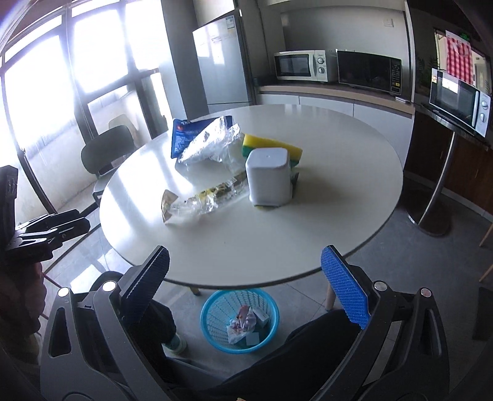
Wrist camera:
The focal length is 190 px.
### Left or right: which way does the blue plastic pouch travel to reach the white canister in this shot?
right

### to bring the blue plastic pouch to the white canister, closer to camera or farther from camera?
closer

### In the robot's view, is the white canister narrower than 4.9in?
yes

